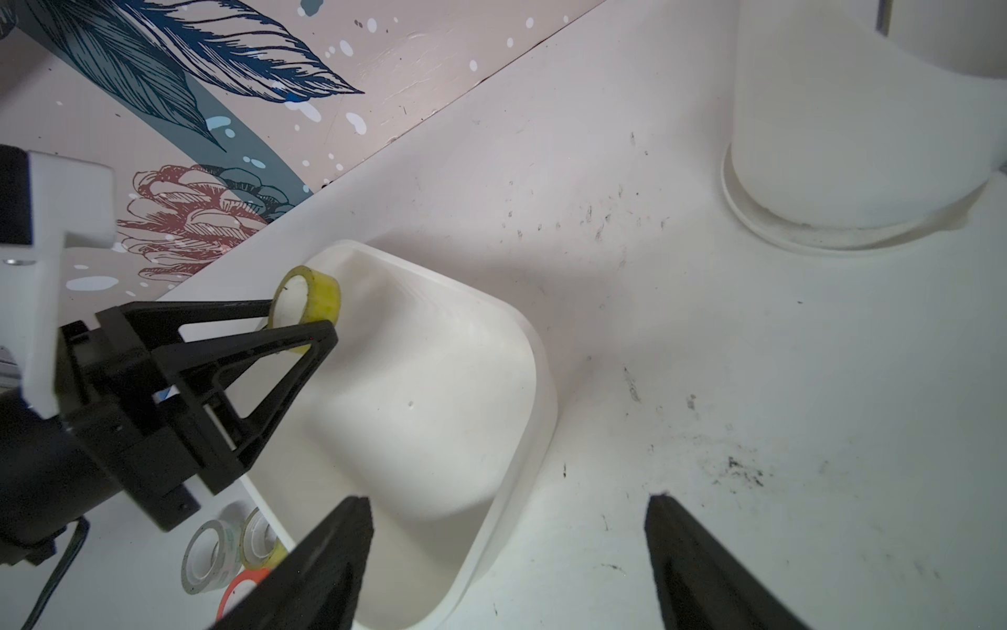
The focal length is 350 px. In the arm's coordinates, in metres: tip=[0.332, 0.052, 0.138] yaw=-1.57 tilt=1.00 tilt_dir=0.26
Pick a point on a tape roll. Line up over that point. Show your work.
Tape roll: pixel (211, 560)
Spot straight below the gripper: (591, 514)
Offset right in the image ≈ -0.308 m
Offset up in the image ≈ -0.035 m
Image right, in the arm's axes = (cos(yaw), sin(yaw)) = (cos(-1.57), sin(-1.57)) = (0.001, -1.000)
Image up, in the arm's axes = (-sin(yaw), cos(yaw)) = (1.000, 0.001)
Move = offset right × image right + offset up × image up = -0.308 × (0.001, -1.000) + (-0.035) × (1.000, 0.001) = (-0.035, 0.308) m
Target = tip + move = (0.332, 0.052) + (-0.035, 0.308) = (0.297, 0.360) m
Length of the move = √((-0.035)² + 0.308²) = 0.310 m
Lined up before moving (within 0.02 m)? 0.310 ≥ 0.02, so no
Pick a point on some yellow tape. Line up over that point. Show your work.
Yellow tape: pixel (323, 303)
Spot straight below the gripper: (591, 514)
Offset right in the image ≈ -0.133 m
Offset up in the image ≈ 0.103 m
Image right, in the arm's axes = (cos(yaw), sin(yaw)) = (cos(-1.57), sin(-1.57)) = (0.001, -1.000)
Image up, in the arm's axes = (-sin(yaw), cos(yaw)) = (1.000, 0.001)
Move = offset right × image right + offset up × image up = -0.133 × (0.001, -1.000) + 0.103 × (1.000, 0.001) = (0.103, 0.133) m
Target = tip + move = (0.332, 0.052) + (0.103, 0.133) = (0.435, 0.185) m
Length of the move = √(0.103² + 0.133²) = 0.168 m
Lined up before moving (within 0.02 m)? 0.168 ≥ 0.02, so no
